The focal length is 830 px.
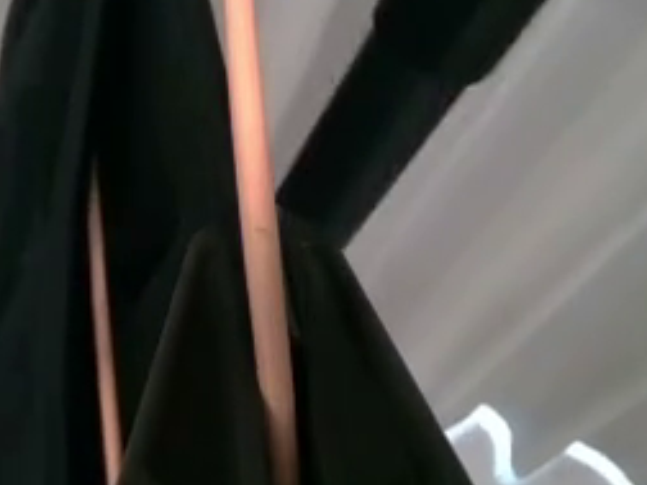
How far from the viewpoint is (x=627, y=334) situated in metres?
1.108

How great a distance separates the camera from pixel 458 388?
1265 mm

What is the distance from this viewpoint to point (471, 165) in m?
0.940

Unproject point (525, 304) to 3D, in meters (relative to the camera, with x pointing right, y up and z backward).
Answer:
(0.247, -0.078, -1.097)

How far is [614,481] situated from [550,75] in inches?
32.99

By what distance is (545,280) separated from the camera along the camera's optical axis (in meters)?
1.057

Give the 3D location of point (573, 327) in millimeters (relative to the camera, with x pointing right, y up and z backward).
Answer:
(311, -109, -1118)

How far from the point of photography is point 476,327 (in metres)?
1.154

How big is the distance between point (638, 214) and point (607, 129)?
0.412ft

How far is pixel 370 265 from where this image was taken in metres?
1.087

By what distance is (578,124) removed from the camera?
0.876 m

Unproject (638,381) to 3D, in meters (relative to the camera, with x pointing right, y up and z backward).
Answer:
(0.412, -0.186, -1.184)

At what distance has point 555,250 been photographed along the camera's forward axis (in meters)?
1.017

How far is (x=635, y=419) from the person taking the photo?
1276 millimetres
